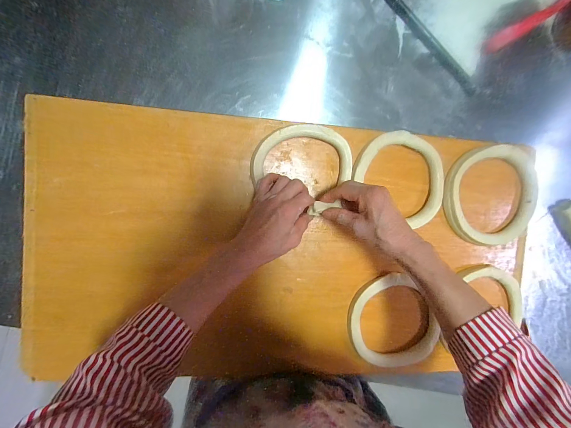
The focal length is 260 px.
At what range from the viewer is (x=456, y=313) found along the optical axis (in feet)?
0.93

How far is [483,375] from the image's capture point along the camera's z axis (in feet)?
0.88

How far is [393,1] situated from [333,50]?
0.12m

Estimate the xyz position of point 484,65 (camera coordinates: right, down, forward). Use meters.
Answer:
(0.327, -0.244, 0.435)

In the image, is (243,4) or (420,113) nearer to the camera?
(243,4)

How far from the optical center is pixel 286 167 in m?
0.41

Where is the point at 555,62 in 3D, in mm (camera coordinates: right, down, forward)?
(485, -272, 475)

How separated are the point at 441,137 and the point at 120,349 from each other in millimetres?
514

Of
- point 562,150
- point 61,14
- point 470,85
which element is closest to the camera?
point 61,14

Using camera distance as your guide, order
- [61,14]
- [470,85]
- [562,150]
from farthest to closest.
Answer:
[562,150] > [470,85] > [61,14]

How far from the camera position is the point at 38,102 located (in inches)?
13.87

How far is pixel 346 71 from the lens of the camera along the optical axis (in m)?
0.42

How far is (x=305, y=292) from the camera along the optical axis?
425 mm

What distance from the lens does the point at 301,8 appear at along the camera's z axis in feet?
1.32

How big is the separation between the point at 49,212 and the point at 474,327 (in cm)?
54.7

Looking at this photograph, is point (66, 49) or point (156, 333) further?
point (66, 49)

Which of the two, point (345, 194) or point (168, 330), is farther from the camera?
point (345, 194)

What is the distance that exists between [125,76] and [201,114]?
0.12 metres

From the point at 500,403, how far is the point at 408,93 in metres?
0.42

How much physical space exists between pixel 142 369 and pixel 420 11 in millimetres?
615

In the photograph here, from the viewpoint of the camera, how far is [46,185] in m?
0.37

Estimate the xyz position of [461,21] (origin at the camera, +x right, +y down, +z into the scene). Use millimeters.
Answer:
(292, -319, 439)

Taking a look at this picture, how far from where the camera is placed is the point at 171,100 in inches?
15.52
